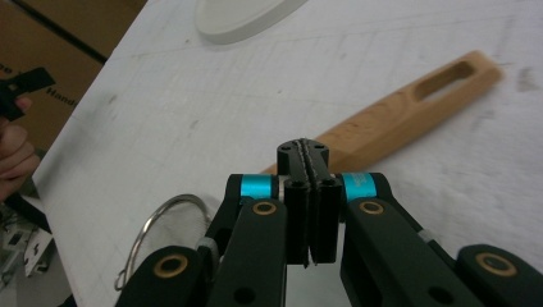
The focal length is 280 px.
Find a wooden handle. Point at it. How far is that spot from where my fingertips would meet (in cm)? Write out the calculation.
Where the fingertips would meet: at (293, 169), depth ~ 11.2 cm
Wooden handle: at (396, 119), depth ~ 11.5 cm
Ahead = object depth - fingertip depth = 11.5 - 11.2 = 0.3 cm
Right of the fingertips ~ 4.3 cm
Down from the fingertips ~ -2.0 cm
Total distance = sqrt(ahead**2 + right**2 + down**2) = sqrt(0.3**2 + 4.3**2 + (-2.0)**2) = 4.8 cm
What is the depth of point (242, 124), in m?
0.19
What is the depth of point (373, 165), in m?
0.12
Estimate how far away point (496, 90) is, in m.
0.10
